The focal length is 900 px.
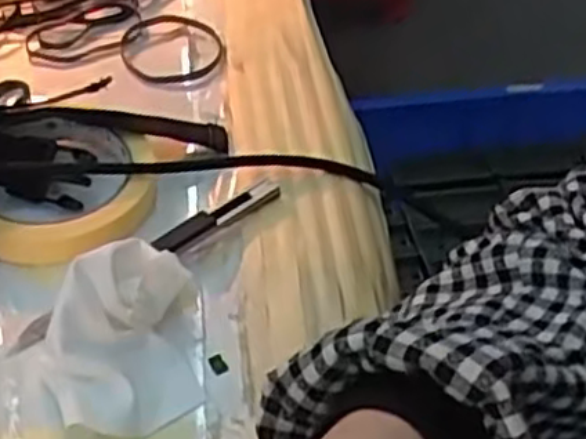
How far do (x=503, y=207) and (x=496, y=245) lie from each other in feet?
0.184

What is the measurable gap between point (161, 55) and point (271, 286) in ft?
0.672

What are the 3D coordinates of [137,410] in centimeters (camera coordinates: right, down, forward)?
(-5.7, 7.0, 32.4)

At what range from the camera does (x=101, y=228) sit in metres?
0.392

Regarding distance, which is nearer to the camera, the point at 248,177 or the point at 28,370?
the point at 28,370

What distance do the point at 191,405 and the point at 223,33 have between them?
10.76 inches

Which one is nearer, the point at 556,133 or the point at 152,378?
the point at 152,378

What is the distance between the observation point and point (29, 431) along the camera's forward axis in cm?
32.2

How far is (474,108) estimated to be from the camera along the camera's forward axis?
3.044 ft

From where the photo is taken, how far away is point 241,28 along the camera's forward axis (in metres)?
0.552

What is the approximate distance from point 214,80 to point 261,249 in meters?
0.144

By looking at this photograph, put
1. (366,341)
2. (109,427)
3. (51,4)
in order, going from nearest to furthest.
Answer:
(366,341) → (109,427) → (51,4)

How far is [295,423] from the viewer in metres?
0.275

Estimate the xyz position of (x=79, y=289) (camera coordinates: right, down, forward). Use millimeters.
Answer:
(-82, 27, 341)

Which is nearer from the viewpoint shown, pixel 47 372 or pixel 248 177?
pixel 47 372

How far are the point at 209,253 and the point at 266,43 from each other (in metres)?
0.175

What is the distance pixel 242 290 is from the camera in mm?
382

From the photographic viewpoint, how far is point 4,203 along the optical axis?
41.9 centimetres

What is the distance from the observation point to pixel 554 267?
318 millimetres

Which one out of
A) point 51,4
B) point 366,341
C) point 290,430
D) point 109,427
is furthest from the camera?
point 51,4

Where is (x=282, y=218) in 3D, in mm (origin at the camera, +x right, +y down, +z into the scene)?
(-5, 0, 410)

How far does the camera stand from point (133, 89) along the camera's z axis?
1.633 feet

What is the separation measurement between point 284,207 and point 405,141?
0.508 metres
